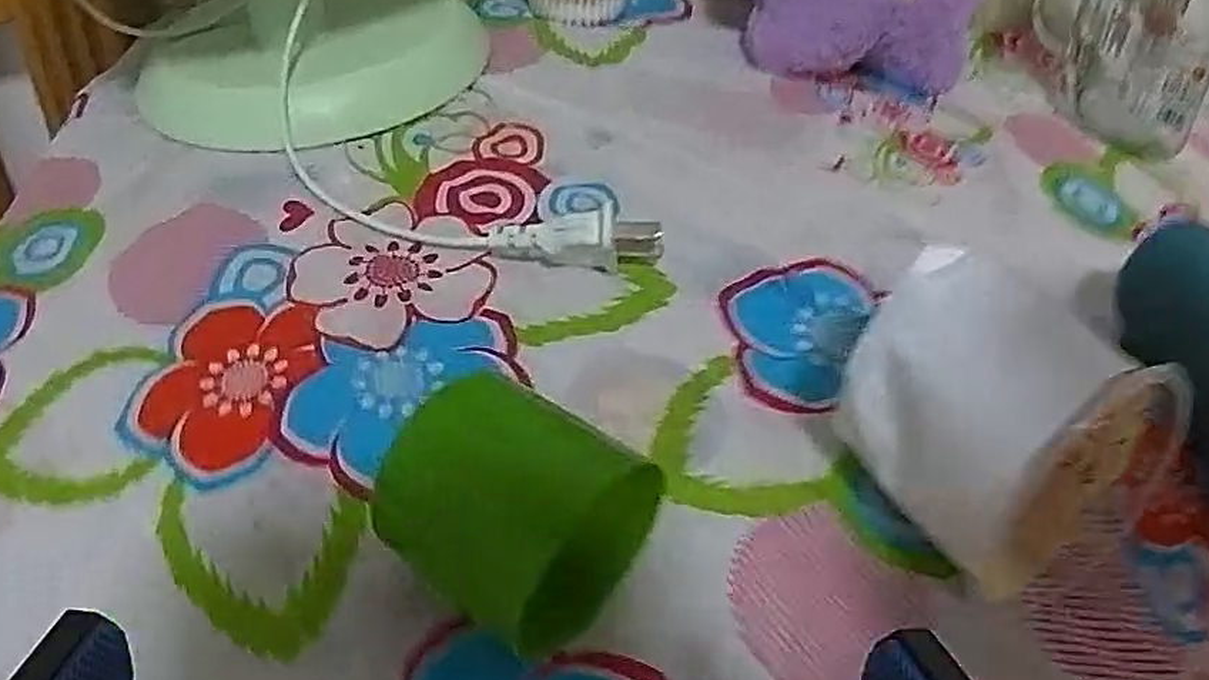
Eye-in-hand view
In a horizontally mirrored copy of this shot, the green cup located at column 515, row 513 sits on which side of the white cup located at column 997, row 425, right or left?
right
From the camera's view, which way should the white cup located at column 997, row 425 not be slid if it is meant to get closer to the green cup located at column 515, row 513 sideways: left or right?
right
